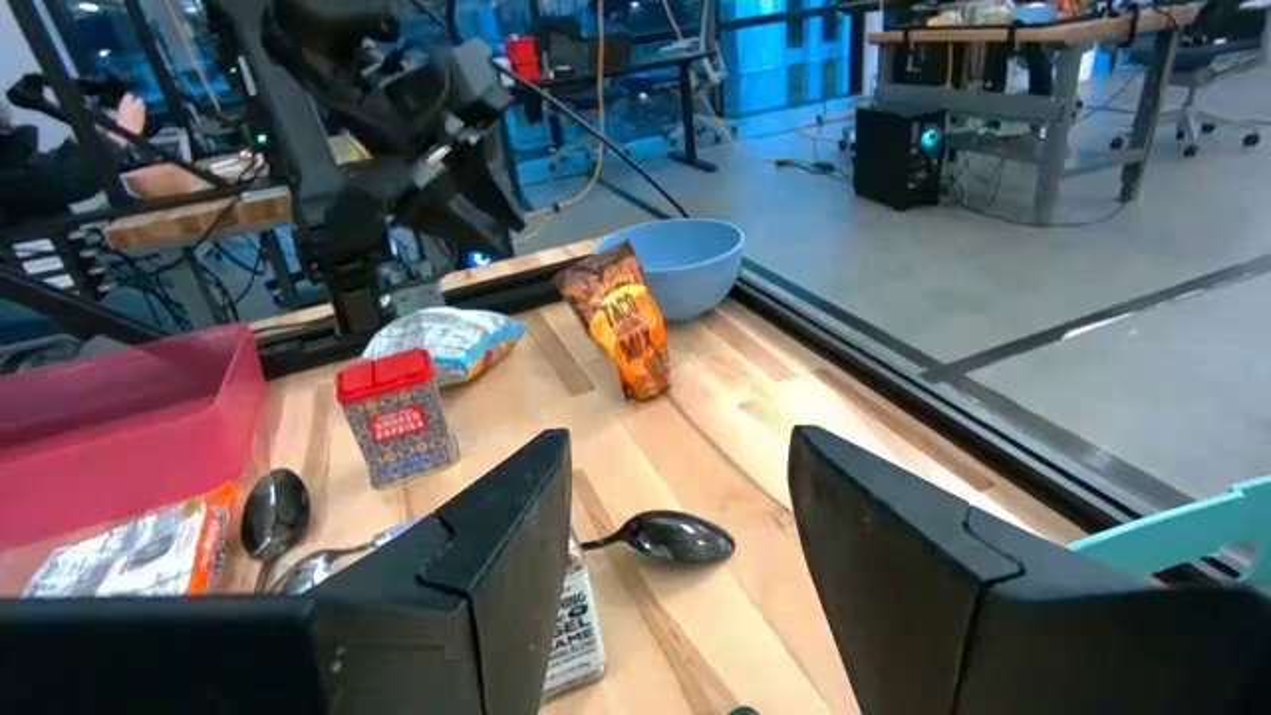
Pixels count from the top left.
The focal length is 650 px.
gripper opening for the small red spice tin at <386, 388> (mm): 62
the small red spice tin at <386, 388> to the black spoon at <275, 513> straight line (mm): 108
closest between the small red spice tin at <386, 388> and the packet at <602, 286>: small red spice tin
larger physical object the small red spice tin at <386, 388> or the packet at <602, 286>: packet
